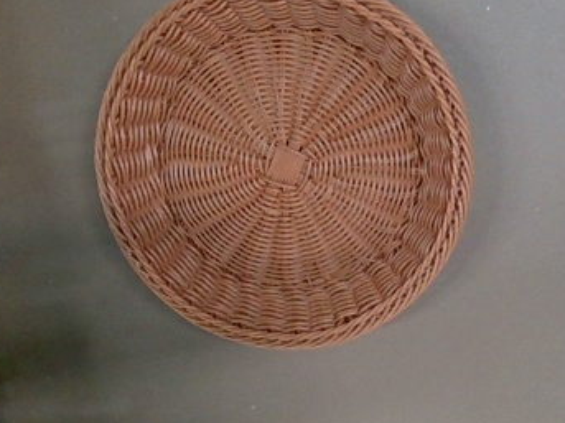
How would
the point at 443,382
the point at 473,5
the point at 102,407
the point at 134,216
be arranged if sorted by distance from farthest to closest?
the point at 102,407 → the point at 443,382 → the point at 134,216 → the point at 473,5

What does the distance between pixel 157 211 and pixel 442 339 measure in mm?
277

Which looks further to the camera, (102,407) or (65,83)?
(102,407)

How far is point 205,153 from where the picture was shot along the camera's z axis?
0.549 m

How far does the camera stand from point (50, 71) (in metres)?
0.567

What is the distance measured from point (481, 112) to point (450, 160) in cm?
6.9

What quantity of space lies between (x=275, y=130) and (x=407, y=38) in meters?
0.133

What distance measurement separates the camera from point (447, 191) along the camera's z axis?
1.613 feet

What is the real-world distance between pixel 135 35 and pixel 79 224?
0.610ft

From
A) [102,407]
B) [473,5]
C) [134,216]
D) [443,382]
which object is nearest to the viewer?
[473,5]

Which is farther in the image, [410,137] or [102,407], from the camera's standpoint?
[102,407]

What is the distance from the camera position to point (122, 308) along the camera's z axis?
1.983ft

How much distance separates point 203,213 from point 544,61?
308 millimetres

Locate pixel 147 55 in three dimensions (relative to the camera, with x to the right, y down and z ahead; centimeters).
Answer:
(-10.0, -11.6, 50.5)

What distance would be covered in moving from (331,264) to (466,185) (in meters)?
0.139

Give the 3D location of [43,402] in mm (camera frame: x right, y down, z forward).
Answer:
(-233, 188, 638)

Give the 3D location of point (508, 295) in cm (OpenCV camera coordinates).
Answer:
(20.2, 7.5, 55.1)

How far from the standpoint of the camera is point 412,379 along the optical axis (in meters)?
0.580

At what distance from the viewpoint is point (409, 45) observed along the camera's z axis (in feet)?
1.523

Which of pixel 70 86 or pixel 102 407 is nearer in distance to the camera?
pixel 70 86

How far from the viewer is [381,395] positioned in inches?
23.14

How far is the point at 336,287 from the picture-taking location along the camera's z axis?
21.56 inches

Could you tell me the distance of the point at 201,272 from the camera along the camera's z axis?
1.834 feet
